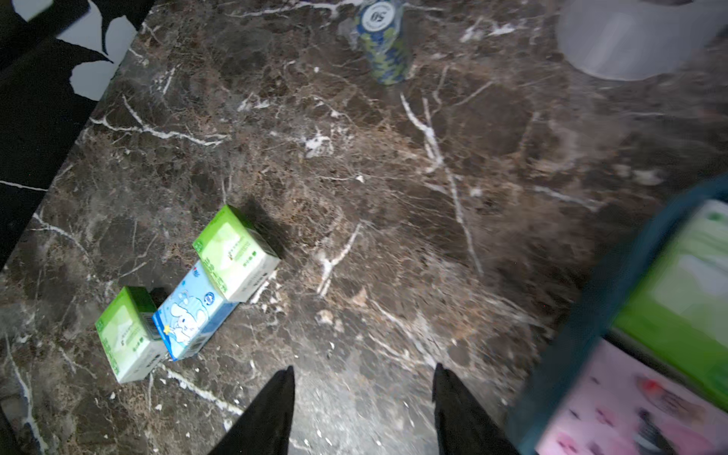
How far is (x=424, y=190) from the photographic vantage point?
0.221 m

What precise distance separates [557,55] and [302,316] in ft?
0.984

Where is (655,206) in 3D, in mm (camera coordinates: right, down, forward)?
(200, -17, 173)

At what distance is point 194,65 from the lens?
1.134 feet

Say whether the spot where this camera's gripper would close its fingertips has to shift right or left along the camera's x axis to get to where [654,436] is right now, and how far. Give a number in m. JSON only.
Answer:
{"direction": "right", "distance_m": 0.125}

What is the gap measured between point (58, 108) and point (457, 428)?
631 mm

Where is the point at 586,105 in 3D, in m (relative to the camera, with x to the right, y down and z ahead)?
(0.175, -0.092, 0.197)

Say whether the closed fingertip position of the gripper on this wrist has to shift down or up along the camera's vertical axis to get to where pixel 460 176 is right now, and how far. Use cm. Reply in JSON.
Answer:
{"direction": "up", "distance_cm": 9.5}

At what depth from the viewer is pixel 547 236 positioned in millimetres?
188

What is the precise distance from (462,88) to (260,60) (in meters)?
0.240

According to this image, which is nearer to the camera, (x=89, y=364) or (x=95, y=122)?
(x=89, y=364)

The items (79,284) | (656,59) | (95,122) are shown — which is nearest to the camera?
(656,59)

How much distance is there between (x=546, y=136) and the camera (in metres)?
0.201

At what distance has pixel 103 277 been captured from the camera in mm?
319

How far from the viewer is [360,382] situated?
0.207 m

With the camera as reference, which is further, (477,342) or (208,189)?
(208,189)

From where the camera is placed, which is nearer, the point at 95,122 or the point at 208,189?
the point at 208,189

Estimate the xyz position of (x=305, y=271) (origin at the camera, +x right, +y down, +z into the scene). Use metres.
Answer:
(-0.051, 0.033, 0.240)

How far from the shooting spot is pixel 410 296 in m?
0.208

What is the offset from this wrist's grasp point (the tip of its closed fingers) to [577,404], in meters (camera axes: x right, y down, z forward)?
(0.101, 0.023, 0.023)

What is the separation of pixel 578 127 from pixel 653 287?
13.0cm

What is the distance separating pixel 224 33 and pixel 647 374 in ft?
1.604

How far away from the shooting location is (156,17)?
1.295ft

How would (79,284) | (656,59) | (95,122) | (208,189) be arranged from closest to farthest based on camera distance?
(656,59) < (208,189) < (79,284) < (95,122)

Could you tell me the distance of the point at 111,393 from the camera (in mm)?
280

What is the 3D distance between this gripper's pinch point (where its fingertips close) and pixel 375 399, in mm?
128

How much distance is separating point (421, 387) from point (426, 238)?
0.107 meters
